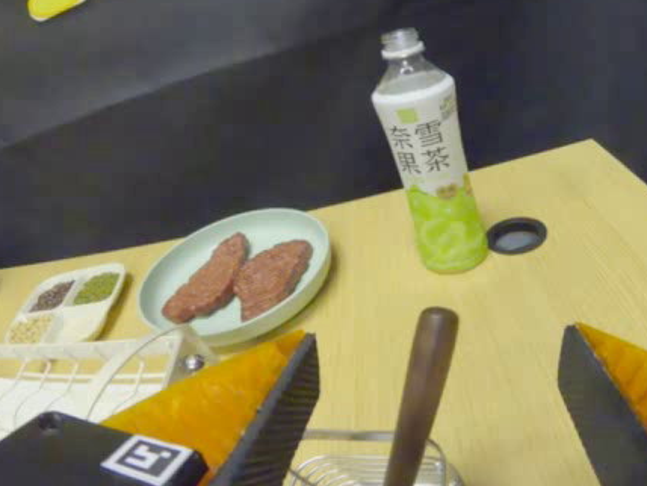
Measure how much further back the spot at pixel (590,282) is relative to the spot at pixel (225,482). Report lengths in centimetres. Roughly is fine. Number only.
Answer: 22
I'd like to know which is nearer the camera: the spot at pixel (212,323) or the spot at pixel (380,447).
Answer: spot at pixel (380,447)
How far is the spot at pixel (582,2) from where the picture was taken? Report lengths in centimetres. Roughly is fine. Number only.
Answer: 49
From this vantage point, how far off is the spot at pixel (440,53)? Report lengths in centimetres. Roughly is fine. Number only.
Answer: 56
In this picture, how far from the camera is the spot at pixel (591,323)? Report lengths in centimetres. Roughly is fine. Number only.
Answer: 28
